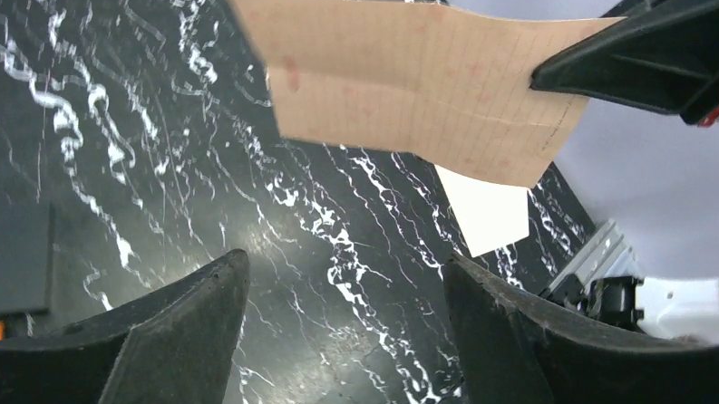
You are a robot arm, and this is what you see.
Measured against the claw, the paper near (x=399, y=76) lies right.
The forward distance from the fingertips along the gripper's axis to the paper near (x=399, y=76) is 126 millimetres.
